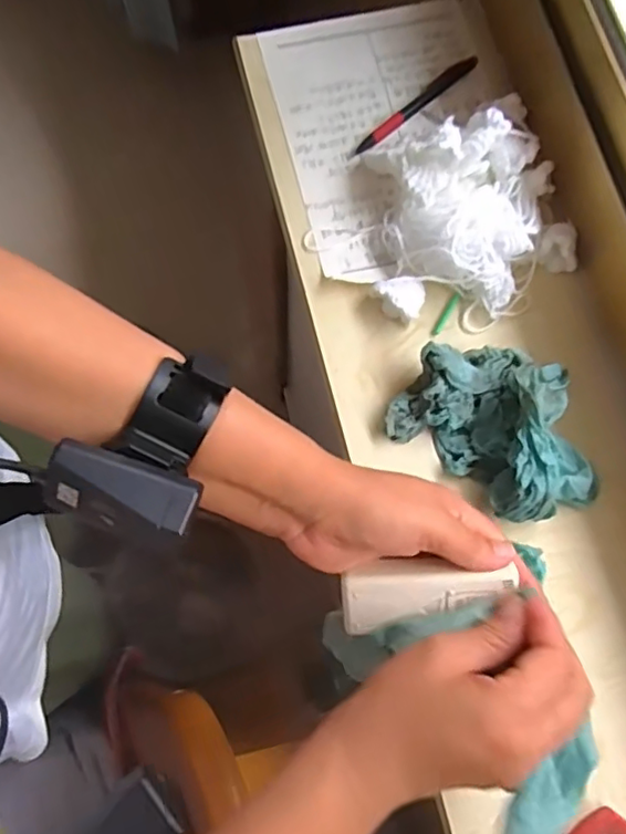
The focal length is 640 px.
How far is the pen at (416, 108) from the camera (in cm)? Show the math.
Opposite edges: (350, 156), (476, 56)
Real size across the line of sight ≈ 13.5 cm
Size in the image = √((476 - 350)² + (156 - 56)²) = 161 px
Distance = focal length · real size / size in the image = 640 · 13.5 / 161 = 53.7 cm
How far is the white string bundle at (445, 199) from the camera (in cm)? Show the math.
Opposite edges: (341, 245), (539, 150)
Real size across the line of sight ≈ 16.6 cm
Size in the image = √((539 - 341)² + (245 - 150)²) = 220 px
Distance = focal length · real size / size in the image = 640 · 16.6 / 220 = 48.3 cm
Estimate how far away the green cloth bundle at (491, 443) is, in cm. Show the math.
Opposite edges: (424, 347), (595, 498)
Real size across the line of sight ≈ 16.0 cm
Size in the image = √((595 - 424)² + (498 - 347)²) = 228 px
Distance = focal length · real size / size in the image = 640 · 16.0 / 228 = 44.9 cm
